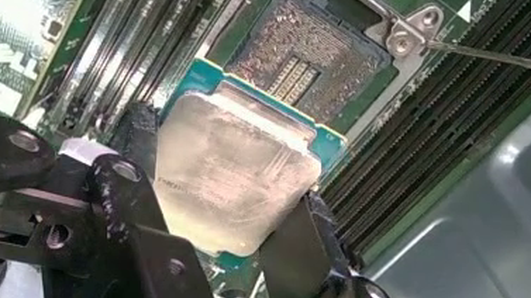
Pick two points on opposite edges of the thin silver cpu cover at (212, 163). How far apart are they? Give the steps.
Physical size: about 4.1 cm
Edge pixels: (160, 134), (291, 209)
Apparent size = sqrt((291 - 160)^2 + (209 - 134)^2) = 151 px
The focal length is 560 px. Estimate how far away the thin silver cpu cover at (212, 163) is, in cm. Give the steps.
Depth = focal length * physical size / apparent size = 560 * 4.1 / 151 = 15.2 cm
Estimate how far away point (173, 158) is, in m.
0.14
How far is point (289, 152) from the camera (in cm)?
14.0
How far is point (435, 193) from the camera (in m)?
0.25
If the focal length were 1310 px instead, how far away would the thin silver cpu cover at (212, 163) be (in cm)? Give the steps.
Depth = focal length * physical size / apparent size = 1310 * 4.1 / 151 = 35.6 cm
